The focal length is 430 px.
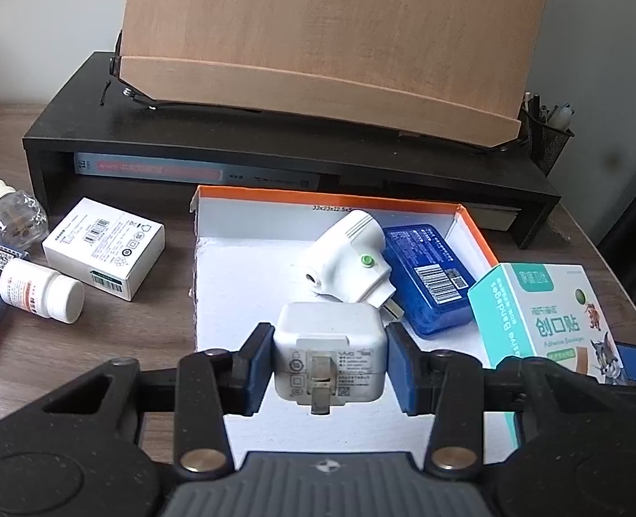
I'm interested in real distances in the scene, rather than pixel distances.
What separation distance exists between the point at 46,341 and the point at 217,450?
234mm

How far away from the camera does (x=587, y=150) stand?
61.7 cm

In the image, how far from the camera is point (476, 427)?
7.0cm

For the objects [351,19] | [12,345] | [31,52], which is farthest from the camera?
[31,52]

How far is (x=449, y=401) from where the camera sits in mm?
81

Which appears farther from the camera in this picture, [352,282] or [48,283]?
[352,282]

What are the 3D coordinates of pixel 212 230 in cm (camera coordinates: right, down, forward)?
(-8.3, -2.1, 32.7)

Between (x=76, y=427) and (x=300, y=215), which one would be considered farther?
(x=300, y=215)

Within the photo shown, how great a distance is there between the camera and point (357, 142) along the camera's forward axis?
13.59 inches

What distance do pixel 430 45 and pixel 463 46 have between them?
0.035 m

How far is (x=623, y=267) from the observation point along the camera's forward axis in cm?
71.3

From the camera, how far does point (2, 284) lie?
22.3cm

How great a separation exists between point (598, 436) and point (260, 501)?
58 millimetres

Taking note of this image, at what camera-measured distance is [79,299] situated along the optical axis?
24.8 cm

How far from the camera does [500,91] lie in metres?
0.374

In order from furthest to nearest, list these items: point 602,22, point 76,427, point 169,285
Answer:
1. point 602,22
2. point 169,285
3. point 76,427

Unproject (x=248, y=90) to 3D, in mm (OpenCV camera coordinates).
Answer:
(-57, -135, 321)

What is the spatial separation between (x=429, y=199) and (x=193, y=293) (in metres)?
0.218

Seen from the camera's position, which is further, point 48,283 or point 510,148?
point 510,148

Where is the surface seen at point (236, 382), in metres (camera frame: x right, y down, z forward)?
(-0.021, 0.032, 0.104)

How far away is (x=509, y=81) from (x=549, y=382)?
0.376 meters

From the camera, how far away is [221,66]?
0.307m

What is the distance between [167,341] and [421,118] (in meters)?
0.281
